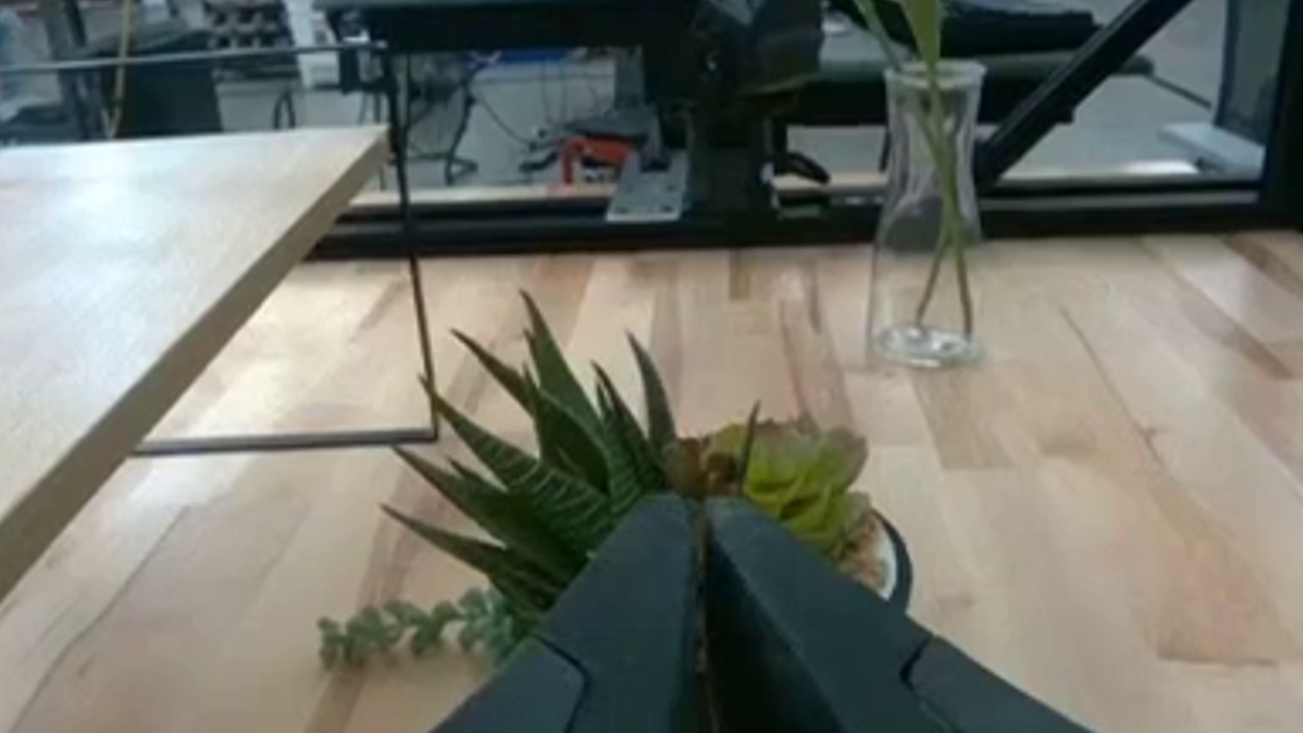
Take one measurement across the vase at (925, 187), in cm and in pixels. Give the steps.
Real size ≈ 14.9 cm
Opposite edges: (924, 365), (927, 76)
Size in the image = √((927 - 924)² + (365 - 76)²) = 289 px
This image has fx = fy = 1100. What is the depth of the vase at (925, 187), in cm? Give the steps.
Depth = focal length · real size / size in the image = 1100 · 14.9 / 289 = 56.7 cm
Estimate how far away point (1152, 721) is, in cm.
33.1
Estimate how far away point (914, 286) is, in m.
0.572
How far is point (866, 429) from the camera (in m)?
0.518
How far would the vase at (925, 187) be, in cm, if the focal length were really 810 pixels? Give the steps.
Depth = focal length · real size / size in the image = 810 · 14.9 / 289 = 41.8 cm
